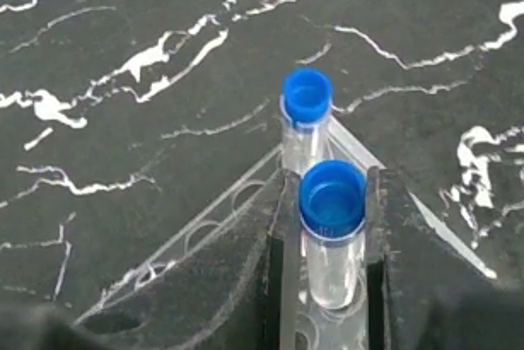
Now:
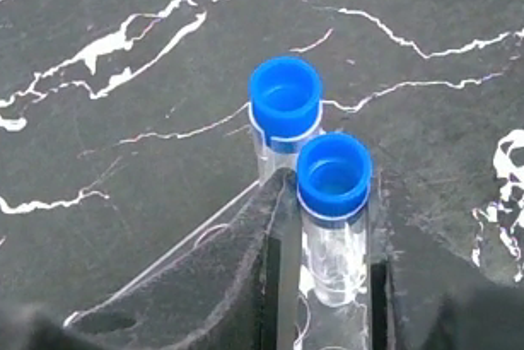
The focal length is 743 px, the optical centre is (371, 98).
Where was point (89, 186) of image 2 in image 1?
[139, 172]
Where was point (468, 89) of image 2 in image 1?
[439, 94]
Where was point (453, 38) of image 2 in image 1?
[428, 51]
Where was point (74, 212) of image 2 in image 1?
[128, 193]
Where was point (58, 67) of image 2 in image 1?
[110, 76]
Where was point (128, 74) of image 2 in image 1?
[166, 82]
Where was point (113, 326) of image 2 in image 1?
on the gripper
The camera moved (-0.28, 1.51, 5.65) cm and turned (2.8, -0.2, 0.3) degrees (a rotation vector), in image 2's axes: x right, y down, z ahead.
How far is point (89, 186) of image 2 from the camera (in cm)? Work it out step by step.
Match in image 1: (139, 172)
Lens distortion: small
Corrected for the turn = (139, 172) rotated by (-2.8, 0.2, -0.3) degrees = (141, 210)
Parallax in x = 141 - 89 = 52 px
Pixels from centre = 141 - 371 = -230 px
Depth = (focal length * move right - pixels from centre * move ahead) / parallax = (743 * (-0.28) - (-230) * 5.65) / 52 = (-208.04 - (-1299.5)) / 52 = 1091.46 / 52 = 21.0 cm
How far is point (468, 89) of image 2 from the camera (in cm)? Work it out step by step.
Match in image 1: (439, 94)
Lens distortion: small
Corrected for the turn = (439, 94) rotated by (-2.8, 0.2, -0.3) degrees = (442, 130)
Parallax in y = 130 - 89 = 41 px
Pixels from centre = 130 - 98 = 32 px
Depth = (focal length * move down - pixels from centre * move ahead) / parallax = (743 * 1.51 - 32 * 5.65) / 41 = (1121.93 - 180.8) / 41 = 941.13 / 41 = 23.0 cm
